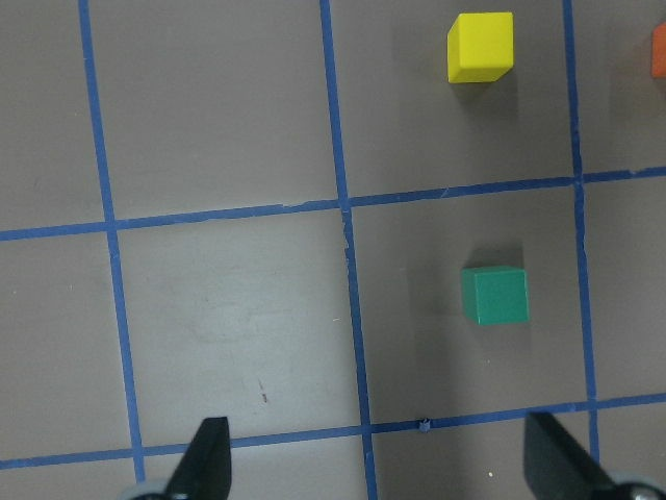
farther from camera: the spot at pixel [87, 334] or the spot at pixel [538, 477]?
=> The spot at pixel [87, 334] is the more distant one.
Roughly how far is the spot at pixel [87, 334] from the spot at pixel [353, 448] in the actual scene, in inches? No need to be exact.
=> About 12 inches apart.
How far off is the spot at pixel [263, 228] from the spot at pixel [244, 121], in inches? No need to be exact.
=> It comes to 4 inches.
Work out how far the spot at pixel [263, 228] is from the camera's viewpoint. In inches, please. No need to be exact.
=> Depth: 19 inches.
